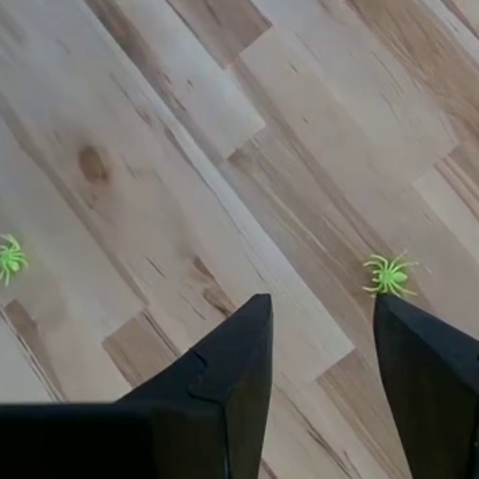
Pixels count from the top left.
[request] Estimate how far the lone green spider at (x=389, y=275) sits to the left or right of the gripper tips. Don't use digits.
[reply] right two inches
[request] How far past the fingertips, in the pointing direction, is the lone green spider at (x=389, y=275)? Don't use digits.
[reply] six inches
